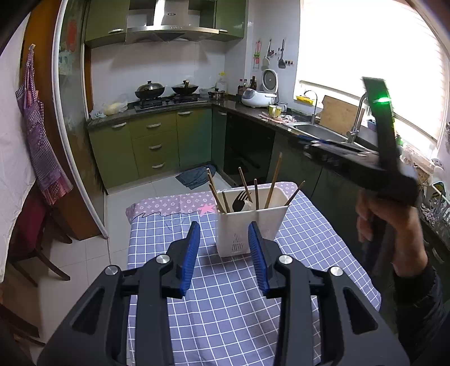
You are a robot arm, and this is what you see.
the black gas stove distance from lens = 1.513m
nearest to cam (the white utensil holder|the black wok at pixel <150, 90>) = The white utensil holder
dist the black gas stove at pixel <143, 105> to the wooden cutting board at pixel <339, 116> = 1.832m
